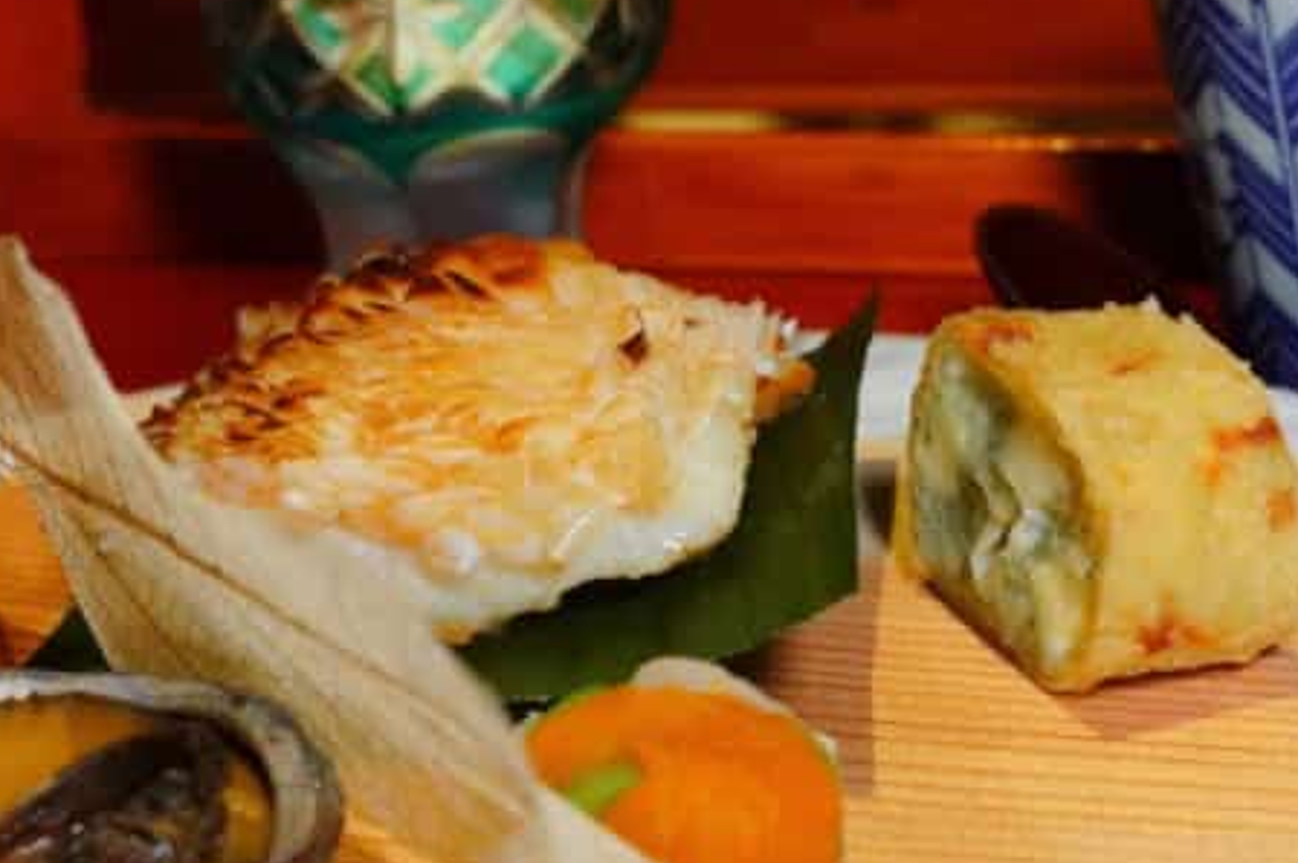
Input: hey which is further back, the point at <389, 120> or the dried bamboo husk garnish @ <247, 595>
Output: point at <389, 120>
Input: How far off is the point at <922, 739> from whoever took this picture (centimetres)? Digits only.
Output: 41.9
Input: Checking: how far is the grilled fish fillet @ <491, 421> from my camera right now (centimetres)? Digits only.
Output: 42.3
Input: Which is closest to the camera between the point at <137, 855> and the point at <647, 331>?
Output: point at <137, 855>
